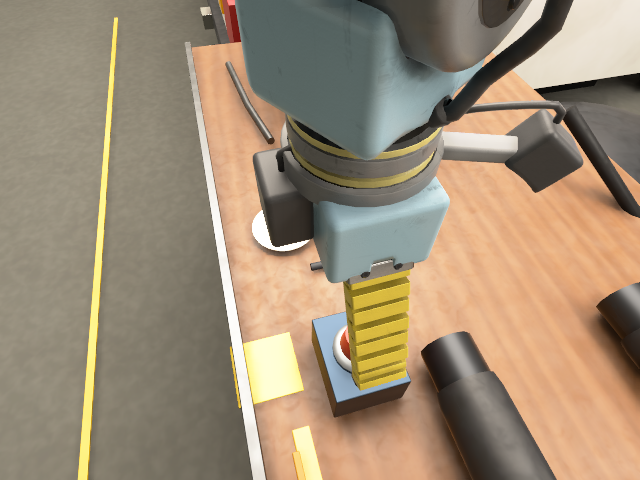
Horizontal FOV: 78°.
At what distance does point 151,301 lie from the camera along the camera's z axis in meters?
1.727

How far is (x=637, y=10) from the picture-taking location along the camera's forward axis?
7.267ft

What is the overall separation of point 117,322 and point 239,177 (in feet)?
3.469

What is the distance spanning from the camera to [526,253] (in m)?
0.860

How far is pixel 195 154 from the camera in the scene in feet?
7.675

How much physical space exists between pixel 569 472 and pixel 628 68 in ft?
9.501

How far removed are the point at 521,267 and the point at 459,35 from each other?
33.41 inches

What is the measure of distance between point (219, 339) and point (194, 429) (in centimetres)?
34.2

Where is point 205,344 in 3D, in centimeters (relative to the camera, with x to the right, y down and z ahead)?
(-46.3, 42.3, 161.0)

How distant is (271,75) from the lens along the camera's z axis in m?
0.129

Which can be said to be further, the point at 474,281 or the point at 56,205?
the point at 56,205

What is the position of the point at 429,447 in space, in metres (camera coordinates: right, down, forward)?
(0.170, 0.323, 0.619)

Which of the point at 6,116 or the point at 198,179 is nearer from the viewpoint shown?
the point at 198,179

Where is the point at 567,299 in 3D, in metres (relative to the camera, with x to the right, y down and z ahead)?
(0.492, 0.118, 0.791)

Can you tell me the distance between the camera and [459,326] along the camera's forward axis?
0.749 meters

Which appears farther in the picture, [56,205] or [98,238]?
[56,205]

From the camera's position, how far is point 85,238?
6.348ft

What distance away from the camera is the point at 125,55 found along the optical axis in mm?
3042

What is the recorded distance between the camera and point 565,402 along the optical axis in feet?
2.185

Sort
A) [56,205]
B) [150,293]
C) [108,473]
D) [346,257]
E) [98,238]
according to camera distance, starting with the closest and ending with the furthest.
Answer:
[346,257] < [108,473] < [150,293] < [98,238] < [56,205]

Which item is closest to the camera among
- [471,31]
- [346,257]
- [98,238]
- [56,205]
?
[471,31]

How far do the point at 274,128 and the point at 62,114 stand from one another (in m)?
2.156

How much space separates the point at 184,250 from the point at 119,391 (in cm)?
66.9
